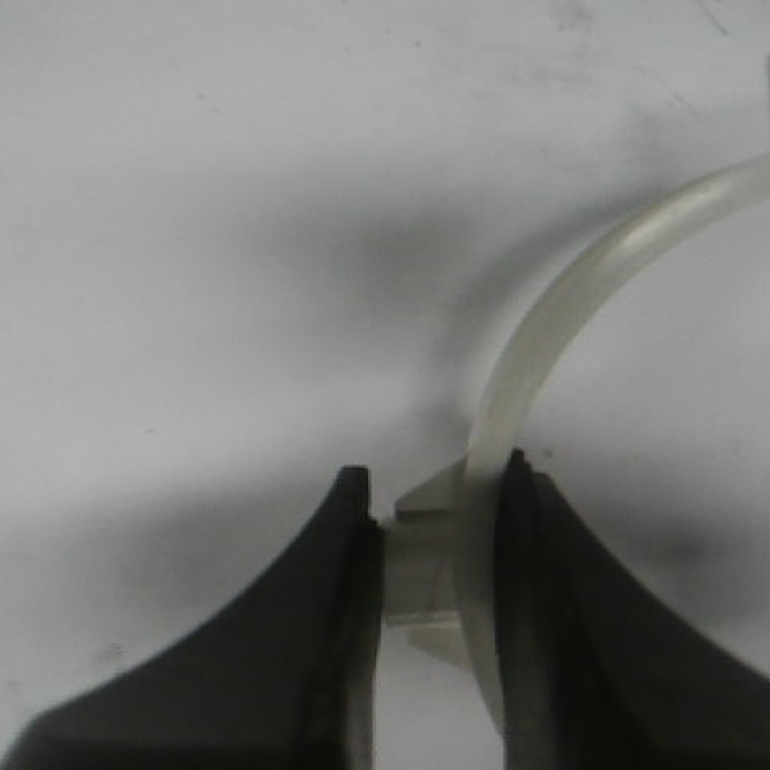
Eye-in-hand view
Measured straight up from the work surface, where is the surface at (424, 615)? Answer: 41 mm
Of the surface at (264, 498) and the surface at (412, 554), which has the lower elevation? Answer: The surface at (264, 498)
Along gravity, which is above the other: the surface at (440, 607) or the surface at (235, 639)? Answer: The surface at (235, 639)
